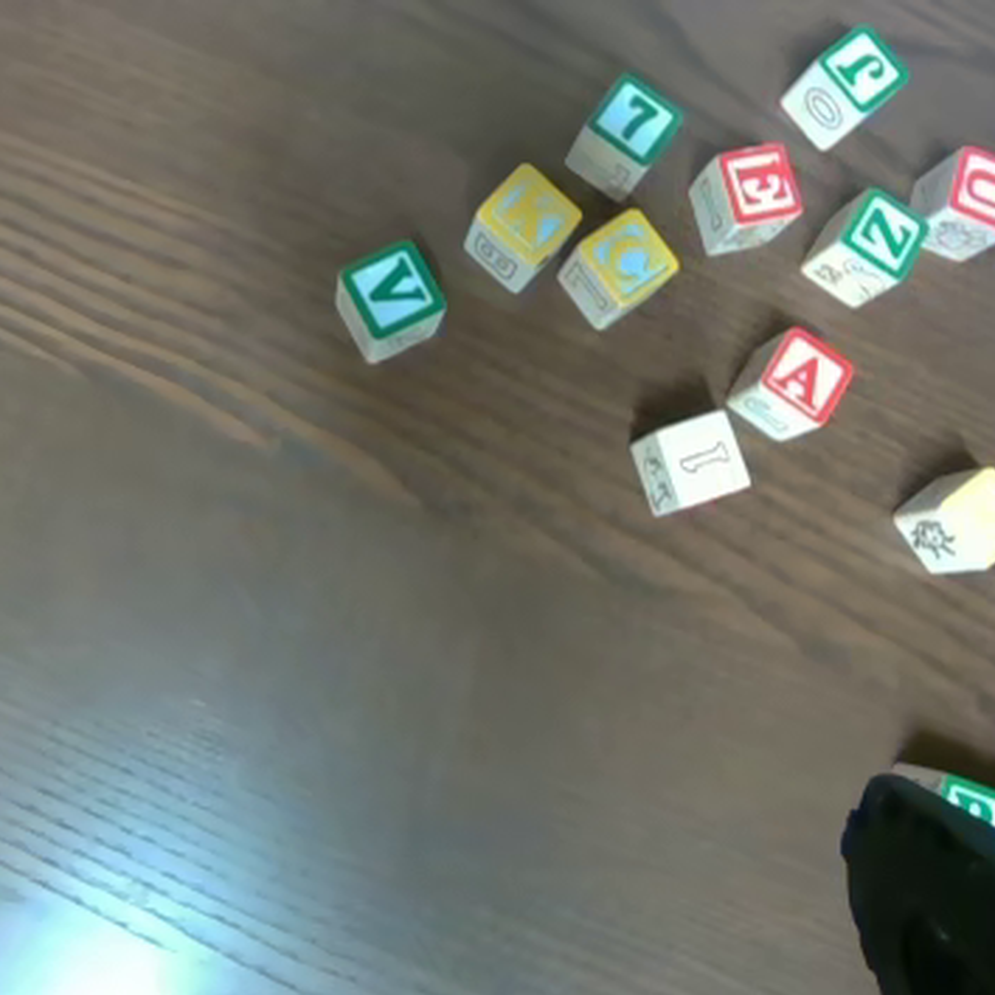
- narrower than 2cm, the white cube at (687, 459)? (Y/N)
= N.
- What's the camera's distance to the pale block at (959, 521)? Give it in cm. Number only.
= 34.5
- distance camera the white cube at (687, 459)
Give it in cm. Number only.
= 33.5
